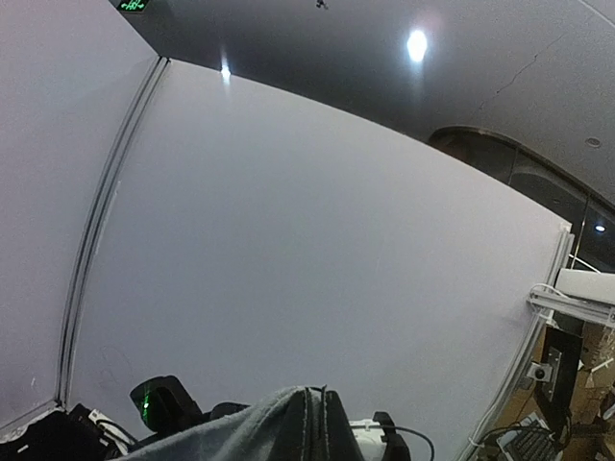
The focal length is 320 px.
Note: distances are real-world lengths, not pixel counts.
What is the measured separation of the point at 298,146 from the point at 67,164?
1.580 feet

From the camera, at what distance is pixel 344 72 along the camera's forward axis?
2155 millimetres

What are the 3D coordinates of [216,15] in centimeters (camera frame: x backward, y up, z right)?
(-192.8, 162.2, -71.1)

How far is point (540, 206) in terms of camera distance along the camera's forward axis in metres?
0.607

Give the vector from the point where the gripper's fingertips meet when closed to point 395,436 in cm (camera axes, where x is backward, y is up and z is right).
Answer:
(-29.8, -23.0, 11.5)

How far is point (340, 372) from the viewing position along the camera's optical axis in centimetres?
62.2

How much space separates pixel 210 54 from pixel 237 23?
437 mm

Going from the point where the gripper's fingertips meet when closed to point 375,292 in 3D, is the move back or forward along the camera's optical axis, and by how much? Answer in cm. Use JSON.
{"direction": "forward", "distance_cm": 52.8}

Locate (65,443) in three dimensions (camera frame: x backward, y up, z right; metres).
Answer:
(-0.480, -0.466, -0.560)

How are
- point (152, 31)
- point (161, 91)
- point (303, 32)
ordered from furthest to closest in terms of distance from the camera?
point (152, 31)
point (303, 32)
point (161, 91)

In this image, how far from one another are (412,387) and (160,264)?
23.57 inches

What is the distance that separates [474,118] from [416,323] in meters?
2.028

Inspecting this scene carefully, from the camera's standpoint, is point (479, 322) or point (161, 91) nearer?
point (479, 322)

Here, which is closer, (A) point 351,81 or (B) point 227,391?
(B) point 227,391

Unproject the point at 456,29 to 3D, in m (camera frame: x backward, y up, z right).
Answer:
(-1.480, 1.196, 0.826)

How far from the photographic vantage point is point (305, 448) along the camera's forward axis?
63 millimetres

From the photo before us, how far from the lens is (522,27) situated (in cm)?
126.2

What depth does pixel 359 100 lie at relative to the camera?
2.381 metres

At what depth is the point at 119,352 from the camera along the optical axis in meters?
0.652

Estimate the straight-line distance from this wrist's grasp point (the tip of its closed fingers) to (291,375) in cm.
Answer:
58.4

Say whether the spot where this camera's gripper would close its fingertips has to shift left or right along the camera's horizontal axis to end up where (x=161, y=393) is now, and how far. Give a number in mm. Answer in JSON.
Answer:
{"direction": "left", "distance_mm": 195}

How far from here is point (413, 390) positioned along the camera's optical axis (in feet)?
2.013

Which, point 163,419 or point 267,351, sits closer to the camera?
point 163,419

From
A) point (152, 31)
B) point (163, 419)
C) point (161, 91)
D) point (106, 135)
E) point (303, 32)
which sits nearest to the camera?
point (163, 419)

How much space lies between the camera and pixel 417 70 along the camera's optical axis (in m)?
1.895

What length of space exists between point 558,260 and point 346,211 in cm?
50.7

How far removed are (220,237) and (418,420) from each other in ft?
1.909
